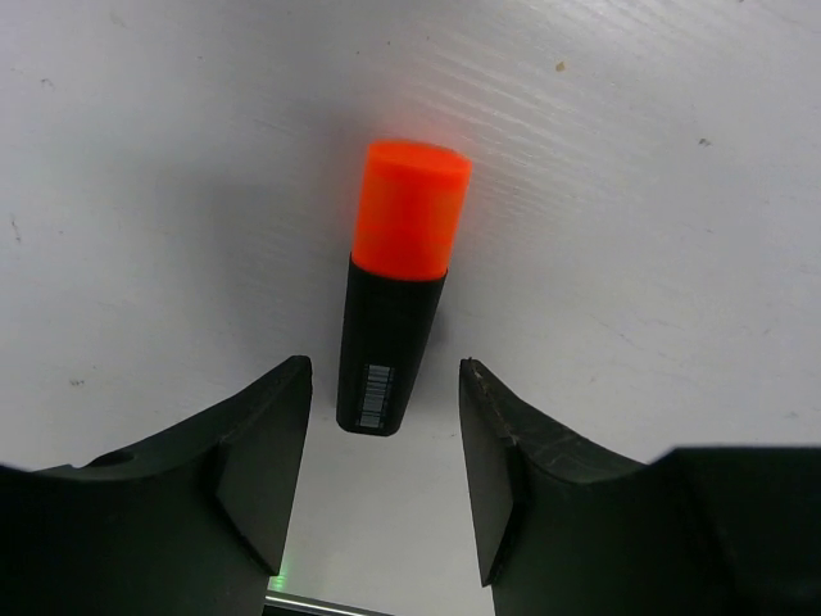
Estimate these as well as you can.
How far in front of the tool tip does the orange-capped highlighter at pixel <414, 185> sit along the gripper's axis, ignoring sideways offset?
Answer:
Approximately 1.9cm.
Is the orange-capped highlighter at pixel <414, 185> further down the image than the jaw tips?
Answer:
No.
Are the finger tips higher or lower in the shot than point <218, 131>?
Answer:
Lower.
